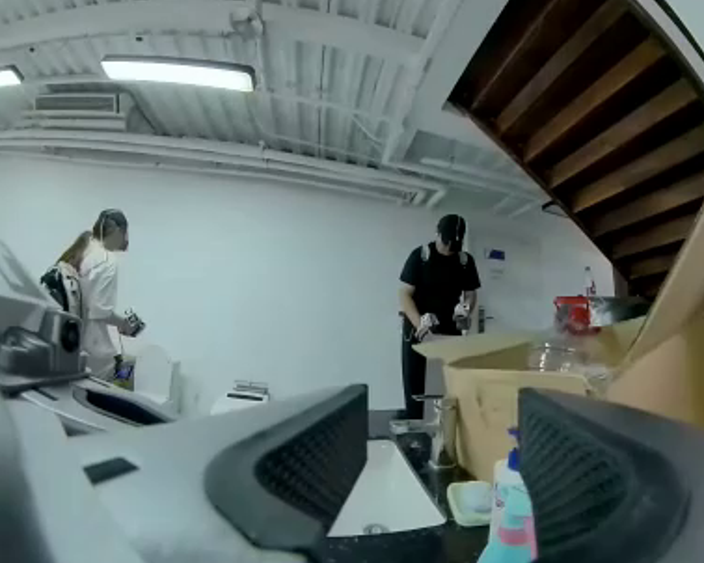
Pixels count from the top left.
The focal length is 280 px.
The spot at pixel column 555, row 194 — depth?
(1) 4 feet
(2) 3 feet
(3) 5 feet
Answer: 3
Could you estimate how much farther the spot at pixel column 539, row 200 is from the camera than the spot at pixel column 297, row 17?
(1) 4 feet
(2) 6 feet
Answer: 1
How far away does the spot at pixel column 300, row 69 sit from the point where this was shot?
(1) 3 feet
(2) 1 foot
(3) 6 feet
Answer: 3
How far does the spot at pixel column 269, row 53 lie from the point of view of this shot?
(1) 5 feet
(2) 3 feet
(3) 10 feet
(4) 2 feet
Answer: 1
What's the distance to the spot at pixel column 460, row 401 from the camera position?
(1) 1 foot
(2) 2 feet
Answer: 2
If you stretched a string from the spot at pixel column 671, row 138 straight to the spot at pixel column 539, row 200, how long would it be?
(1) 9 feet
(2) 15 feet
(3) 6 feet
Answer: 3
